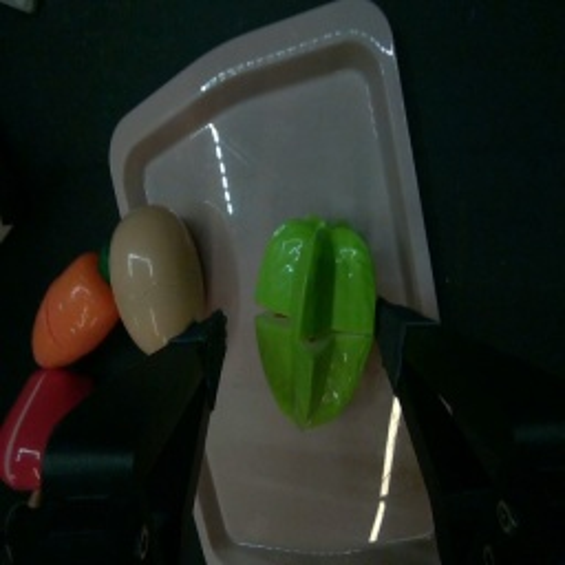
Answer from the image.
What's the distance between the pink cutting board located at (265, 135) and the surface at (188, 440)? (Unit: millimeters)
100 millimeters

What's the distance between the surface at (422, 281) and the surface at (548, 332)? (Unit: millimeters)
52 millimeters

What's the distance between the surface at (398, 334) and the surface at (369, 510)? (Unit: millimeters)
86 millimeters

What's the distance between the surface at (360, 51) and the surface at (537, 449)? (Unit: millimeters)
115 millimeters

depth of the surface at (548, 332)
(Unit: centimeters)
13.9 centimeters

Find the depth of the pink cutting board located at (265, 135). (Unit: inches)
6.1 inches

